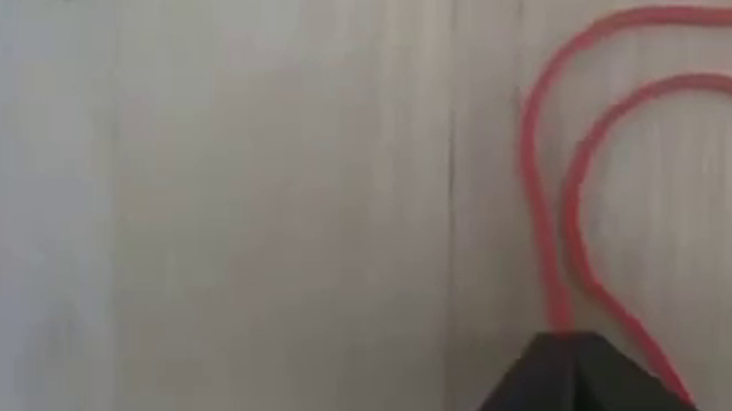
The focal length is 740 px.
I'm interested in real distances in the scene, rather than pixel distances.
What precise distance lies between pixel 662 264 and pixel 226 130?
6.5 cm

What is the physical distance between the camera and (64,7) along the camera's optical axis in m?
0.109

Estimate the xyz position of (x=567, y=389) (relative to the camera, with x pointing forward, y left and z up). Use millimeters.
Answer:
(83, -24, -22)

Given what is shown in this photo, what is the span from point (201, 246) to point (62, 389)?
28 millimetres

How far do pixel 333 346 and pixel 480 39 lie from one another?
0.048m

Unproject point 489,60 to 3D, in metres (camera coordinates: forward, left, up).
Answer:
(0.104, -0.018, 0.020)

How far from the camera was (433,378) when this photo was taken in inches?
4.15

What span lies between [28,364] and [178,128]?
39 mm

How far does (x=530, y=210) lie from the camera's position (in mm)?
104

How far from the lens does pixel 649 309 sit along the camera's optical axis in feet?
0.337

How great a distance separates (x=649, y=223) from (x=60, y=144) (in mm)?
83

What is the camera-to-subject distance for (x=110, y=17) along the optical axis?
108 mm

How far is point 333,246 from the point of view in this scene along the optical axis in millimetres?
106

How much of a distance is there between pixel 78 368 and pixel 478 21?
0.244 ft

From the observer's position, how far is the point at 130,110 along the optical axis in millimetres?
108

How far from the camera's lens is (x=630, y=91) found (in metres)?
0.102

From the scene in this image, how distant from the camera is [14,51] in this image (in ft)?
0.358

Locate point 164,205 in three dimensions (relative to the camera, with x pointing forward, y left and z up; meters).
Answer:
(0.108, 0.027, 0.000)
